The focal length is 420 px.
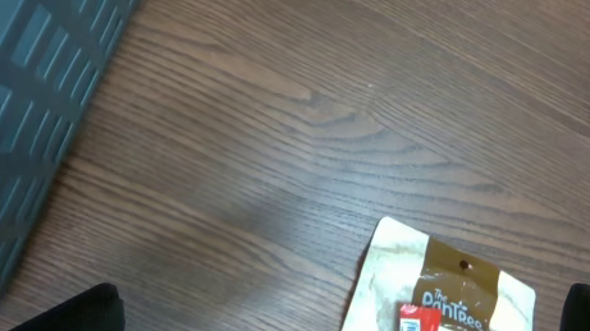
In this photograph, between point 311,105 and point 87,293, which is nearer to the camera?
point 87,293

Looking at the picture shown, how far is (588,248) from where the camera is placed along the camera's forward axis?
0.355 m

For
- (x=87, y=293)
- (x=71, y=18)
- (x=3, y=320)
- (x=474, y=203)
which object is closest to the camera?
(x=87, y=293)

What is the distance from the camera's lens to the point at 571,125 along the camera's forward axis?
0.364 m

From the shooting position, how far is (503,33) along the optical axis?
0.364 meters

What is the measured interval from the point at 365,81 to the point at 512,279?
0.684 feet

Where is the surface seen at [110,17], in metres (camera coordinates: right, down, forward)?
(-0.118, -0.096, 0.278)

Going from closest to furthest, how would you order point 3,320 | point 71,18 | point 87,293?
point 87,293 < point 71,18 < point 3,320

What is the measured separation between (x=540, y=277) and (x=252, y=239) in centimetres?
25.4

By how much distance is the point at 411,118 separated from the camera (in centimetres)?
34.5

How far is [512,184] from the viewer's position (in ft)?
1.154

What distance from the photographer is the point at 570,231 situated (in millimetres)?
355

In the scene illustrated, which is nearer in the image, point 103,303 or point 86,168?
point 103,303

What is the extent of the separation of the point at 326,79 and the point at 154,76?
0.133 metres

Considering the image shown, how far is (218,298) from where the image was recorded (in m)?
0.315

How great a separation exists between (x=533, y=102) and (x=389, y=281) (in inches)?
8.36

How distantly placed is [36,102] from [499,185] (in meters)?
0.341

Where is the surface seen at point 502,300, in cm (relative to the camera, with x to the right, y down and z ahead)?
(16.8, 11.0, 32.2)

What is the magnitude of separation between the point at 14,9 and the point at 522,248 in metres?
0.382

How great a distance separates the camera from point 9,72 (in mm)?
193

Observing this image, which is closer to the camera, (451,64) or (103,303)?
(103,303)

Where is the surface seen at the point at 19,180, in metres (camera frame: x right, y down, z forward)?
(-0.152, 0.008, 0.245)

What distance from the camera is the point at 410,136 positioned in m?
0.344
